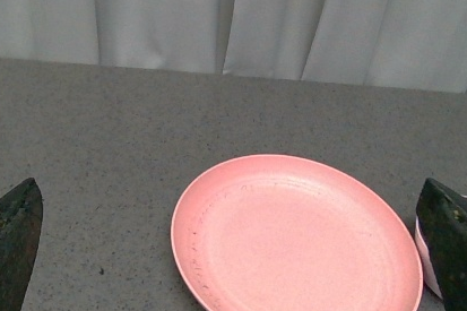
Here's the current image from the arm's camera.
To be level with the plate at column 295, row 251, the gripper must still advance 0.223 m.
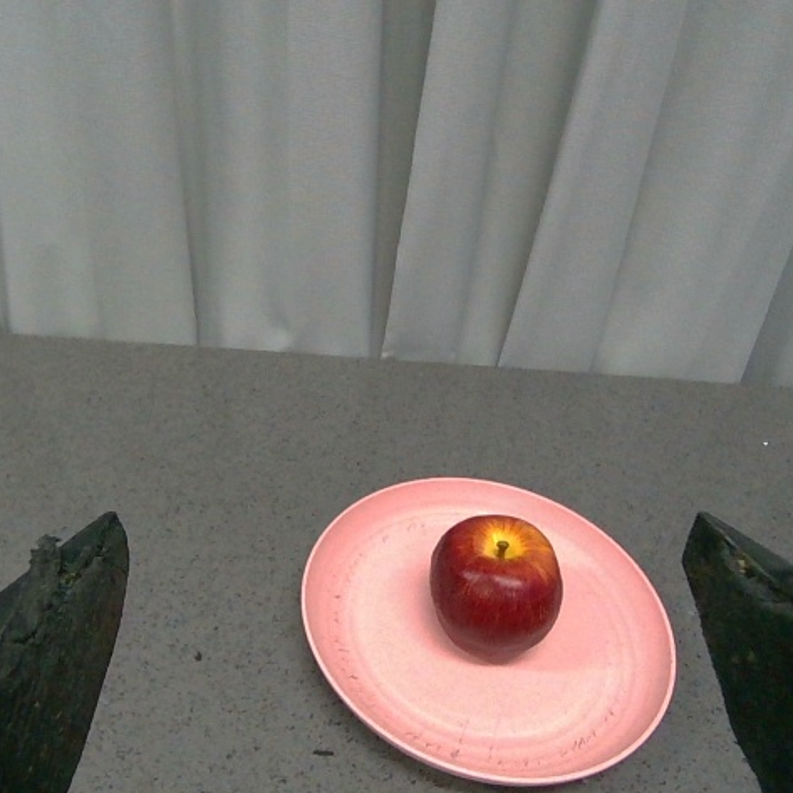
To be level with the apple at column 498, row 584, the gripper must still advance 0.192 m.
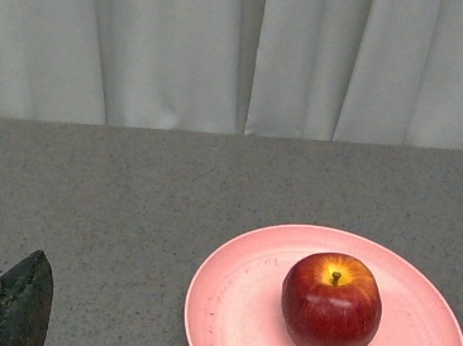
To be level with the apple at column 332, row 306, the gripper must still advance 0.191 m.
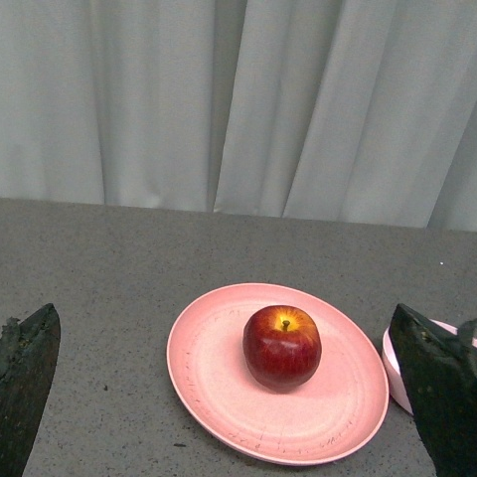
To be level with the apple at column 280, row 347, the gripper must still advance 0.192 m.
